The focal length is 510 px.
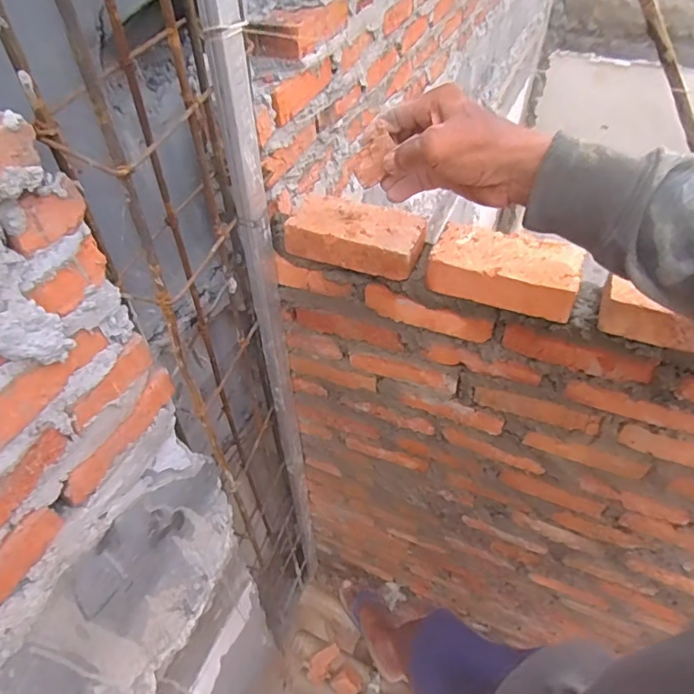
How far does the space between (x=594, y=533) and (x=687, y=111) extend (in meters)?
2.16

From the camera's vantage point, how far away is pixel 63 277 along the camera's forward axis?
41.4 cm

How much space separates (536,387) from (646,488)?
205 millimetres

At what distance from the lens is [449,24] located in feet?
3.64

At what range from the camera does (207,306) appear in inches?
28.05

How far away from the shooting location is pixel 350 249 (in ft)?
1.90

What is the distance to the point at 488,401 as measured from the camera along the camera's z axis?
660 millimetres

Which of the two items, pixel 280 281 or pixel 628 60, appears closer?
pixel 280 281

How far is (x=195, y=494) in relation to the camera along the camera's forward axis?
672mm

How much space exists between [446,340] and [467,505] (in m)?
0.40

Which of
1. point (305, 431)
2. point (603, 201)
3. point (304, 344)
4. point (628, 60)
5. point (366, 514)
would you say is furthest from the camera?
point (628, 60)

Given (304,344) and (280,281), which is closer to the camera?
(280,281)

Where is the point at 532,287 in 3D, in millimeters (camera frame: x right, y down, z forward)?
(186, -60, 514)

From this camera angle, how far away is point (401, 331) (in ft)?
2.10

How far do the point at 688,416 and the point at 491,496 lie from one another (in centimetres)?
34.9

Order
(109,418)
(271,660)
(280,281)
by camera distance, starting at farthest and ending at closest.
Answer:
(271,660) → (280,281) → (109,418)

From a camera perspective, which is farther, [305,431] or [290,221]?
[305,431]

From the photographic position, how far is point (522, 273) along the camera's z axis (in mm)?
523

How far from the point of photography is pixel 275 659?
4.255 ft

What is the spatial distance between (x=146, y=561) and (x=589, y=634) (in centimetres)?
86.4

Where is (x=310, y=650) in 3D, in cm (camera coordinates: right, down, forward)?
(-8.3, 69.2, 116.7)

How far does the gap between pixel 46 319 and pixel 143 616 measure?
0.41 m

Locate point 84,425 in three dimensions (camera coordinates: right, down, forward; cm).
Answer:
(-24.1, 7.2, 47.0)
